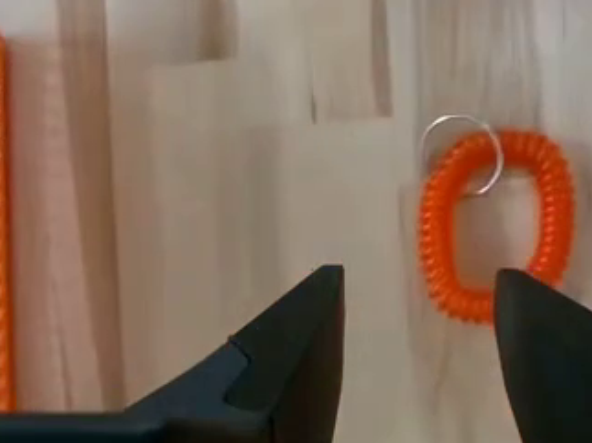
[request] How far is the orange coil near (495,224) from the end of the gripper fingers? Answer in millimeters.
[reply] Approximately 67 mm.
